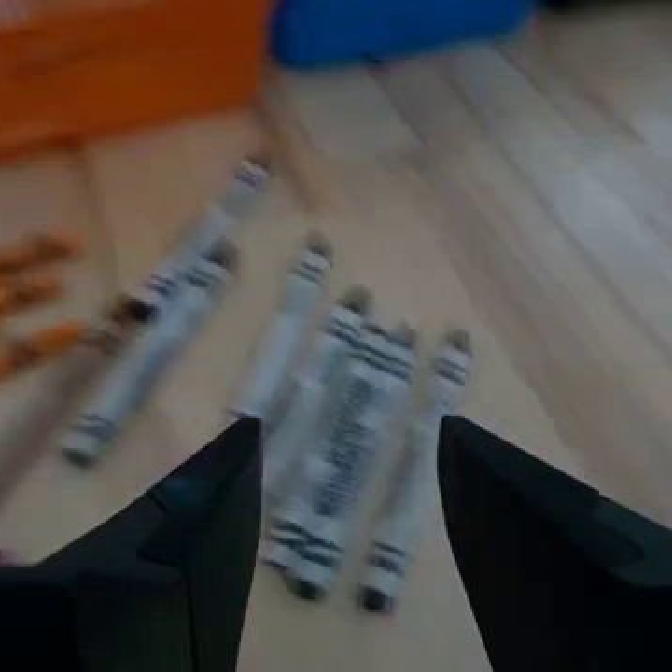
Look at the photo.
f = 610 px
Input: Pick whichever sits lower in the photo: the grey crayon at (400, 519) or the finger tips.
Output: In the photo, the grey crayon at (400, 519) appears lower than the finger tips.
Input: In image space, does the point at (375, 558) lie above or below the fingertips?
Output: The point at (375, 558) appears below the fingertips in the image.
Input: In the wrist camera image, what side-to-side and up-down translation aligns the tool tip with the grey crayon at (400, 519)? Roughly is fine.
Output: Lining up the fingers on the grey crayon at (400, 519) means moving them 2 centimeters to the right and 5 centimeters down.
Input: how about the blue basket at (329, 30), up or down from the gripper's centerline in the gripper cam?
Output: In this camera frame, the fingers aim at the blue basket once they move up.
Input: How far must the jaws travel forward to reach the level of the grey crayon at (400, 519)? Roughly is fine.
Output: Measured along the approach axis, the fingertips are short of the grey crayon at (400, 519) by 4 centimeters.
